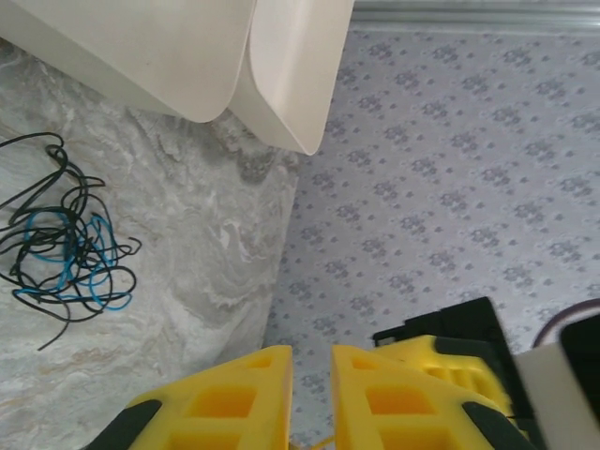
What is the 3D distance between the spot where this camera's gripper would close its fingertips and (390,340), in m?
0.106

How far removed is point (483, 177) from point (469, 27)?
30.0 centimetres

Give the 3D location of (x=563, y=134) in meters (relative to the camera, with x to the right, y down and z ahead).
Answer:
(0.466, -0.164, 0.653)

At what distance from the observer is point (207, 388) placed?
7.0 centimetres

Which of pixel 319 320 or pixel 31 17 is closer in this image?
pixel 31 17

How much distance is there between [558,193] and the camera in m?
0.646

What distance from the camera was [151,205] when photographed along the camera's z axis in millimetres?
343

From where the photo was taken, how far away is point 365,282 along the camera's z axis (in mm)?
723

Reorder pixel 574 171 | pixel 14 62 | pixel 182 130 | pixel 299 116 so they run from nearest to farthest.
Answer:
pixel 14 62 → pixel 182 130 → pixel 299 116 → pixel 574 171

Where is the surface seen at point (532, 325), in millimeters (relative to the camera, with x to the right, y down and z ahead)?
(397, 175, 635)

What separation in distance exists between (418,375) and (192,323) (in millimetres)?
418

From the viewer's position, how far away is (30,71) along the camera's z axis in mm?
221

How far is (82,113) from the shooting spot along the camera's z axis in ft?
0.850

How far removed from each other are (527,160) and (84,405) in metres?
0.744

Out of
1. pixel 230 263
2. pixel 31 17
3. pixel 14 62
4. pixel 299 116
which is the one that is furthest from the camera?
pixel 299 116

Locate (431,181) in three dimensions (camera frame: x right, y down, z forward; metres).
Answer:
(0.246, -0.085, 0.710)

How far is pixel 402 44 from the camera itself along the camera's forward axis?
75.4 centimetres

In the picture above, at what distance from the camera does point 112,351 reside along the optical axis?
329 mm

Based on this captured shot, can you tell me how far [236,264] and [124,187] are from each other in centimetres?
24.6

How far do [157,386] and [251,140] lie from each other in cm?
32.4

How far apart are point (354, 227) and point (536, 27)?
0.502 m

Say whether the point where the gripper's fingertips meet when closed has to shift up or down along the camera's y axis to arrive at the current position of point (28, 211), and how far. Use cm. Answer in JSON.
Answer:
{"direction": "up", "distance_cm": 4.4}

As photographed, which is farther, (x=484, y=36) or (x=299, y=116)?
(x=484, y=36)

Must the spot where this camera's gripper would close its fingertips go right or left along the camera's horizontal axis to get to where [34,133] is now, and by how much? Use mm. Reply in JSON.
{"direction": "left", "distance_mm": 160}

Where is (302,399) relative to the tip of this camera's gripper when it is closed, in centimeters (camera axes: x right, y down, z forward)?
(-0.6, 31.2, 63.6)

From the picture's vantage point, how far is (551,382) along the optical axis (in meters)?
0.142

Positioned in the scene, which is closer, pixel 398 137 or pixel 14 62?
pixel 14 62
